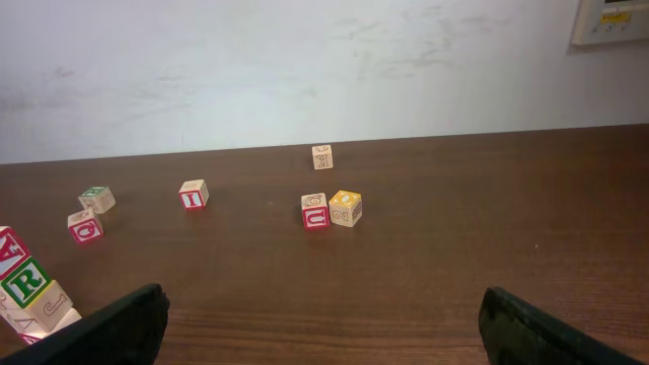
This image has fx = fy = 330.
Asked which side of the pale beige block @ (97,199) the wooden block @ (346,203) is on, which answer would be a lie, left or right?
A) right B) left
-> B
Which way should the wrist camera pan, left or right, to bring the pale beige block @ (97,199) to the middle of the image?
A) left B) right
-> A
